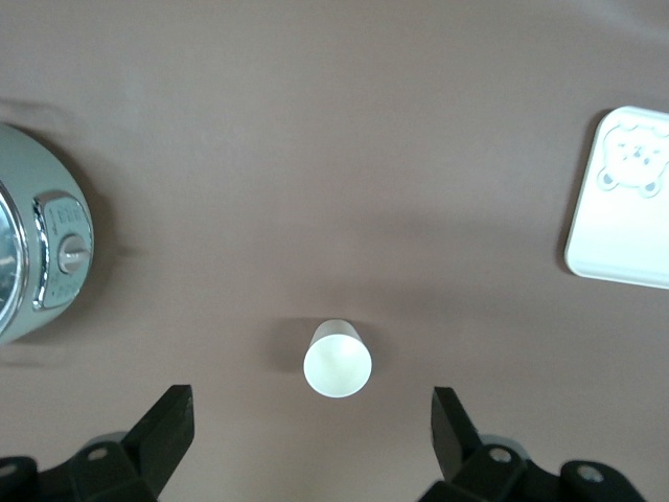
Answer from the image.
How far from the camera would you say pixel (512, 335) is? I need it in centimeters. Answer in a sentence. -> It's 56.1 cm away.
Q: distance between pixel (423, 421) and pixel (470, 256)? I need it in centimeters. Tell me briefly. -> Approximately 24.4 cm.
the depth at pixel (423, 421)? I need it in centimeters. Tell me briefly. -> About 57.4 cm from the camera.
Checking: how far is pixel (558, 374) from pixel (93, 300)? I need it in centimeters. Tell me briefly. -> Close to 63.9 cm.
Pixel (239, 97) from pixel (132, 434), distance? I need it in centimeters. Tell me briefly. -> Approximately 43.3 cm.
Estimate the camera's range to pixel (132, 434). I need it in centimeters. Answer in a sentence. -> The camera is 11.7 cm from pixel (132, 434).
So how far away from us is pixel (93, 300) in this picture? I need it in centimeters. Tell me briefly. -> Roughly 50.4 cm from the viewpoint.
